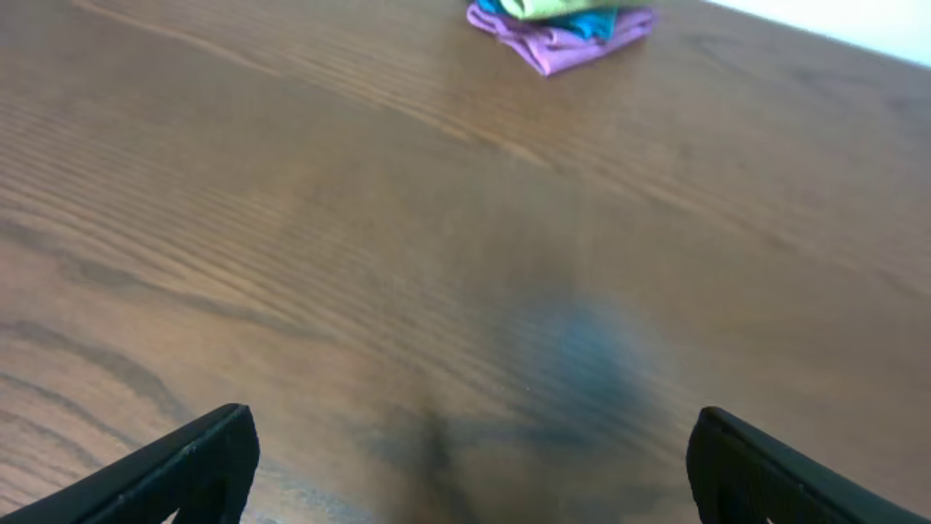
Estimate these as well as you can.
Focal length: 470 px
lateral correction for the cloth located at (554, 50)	Right
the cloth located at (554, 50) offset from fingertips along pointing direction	37.5 cm
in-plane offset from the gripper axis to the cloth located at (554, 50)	Right by 7.4 cm, then up by 5.8 cm
